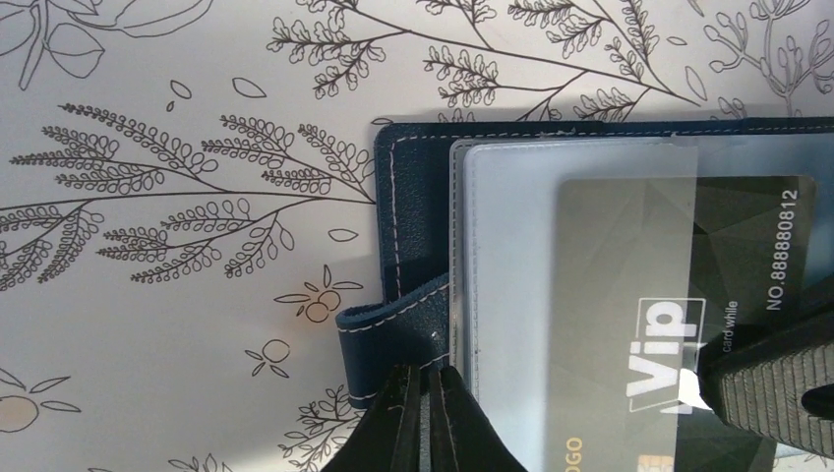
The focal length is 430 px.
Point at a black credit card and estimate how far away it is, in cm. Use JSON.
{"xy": [679, 263], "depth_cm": 10.0}
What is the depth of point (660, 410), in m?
0.11
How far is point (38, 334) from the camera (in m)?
0.09
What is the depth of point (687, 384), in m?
0.11
